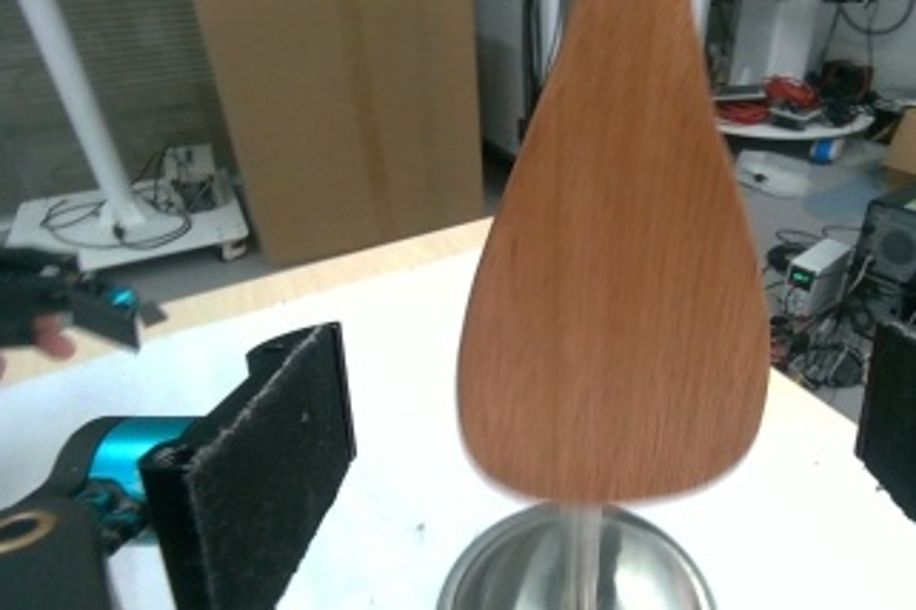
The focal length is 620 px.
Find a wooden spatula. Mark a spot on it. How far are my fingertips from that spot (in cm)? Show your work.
Where the fingertips would meet: at (587, 366), depth ~ 11.2 cm
Wooden spatula: at (617, 343), depth ~ 13.3 cm
Forward = object depth - fingertip depth = 13.3 - 11.2 = 2.1 cm
Right of the fingertips ~ 0.8 cm
Down from the fingertips ~ -0.4 cm
Total distance = sqrt(forward**2 + right**2 + down**2) = sqrt(2.1**2 + 0.8**2 + (-0.4)**2) = 2.3 cm
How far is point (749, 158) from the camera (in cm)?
267.7
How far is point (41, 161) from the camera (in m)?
2.195
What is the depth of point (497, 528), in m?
0.364
